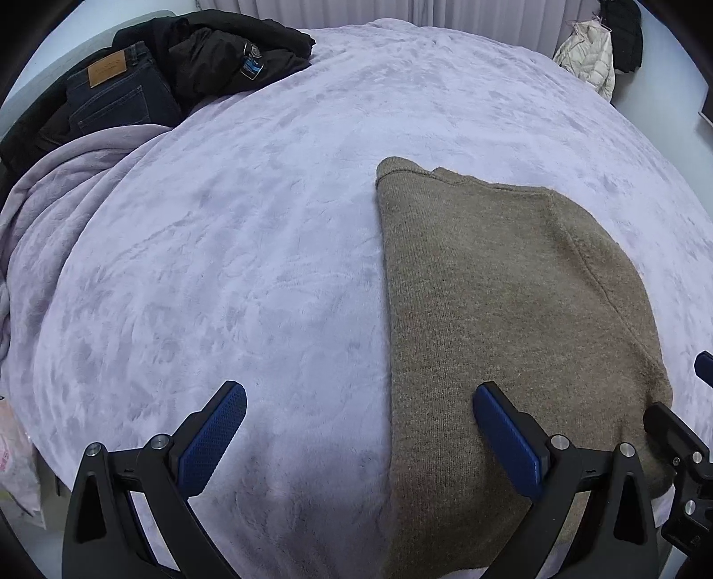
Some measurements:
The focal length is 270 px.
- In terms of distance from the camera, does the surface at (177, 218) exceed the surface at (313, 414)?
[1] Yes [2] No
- 1
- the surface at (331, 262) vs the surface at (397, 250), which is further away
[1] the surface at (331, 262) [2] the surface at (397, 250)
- 1
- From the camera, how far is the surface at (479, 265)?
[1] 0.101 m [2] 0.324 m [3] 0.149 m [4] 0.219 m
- 3
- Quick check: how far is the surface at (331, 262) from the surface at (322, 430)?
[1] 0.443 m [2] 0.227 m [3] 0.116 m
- 3
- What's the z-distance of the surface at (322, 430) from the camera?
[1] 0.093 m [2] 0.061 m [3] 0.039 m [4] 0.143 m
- 4
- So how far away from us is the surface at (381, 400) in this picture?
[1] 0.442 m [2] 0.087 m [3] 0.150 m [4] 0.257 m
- 3
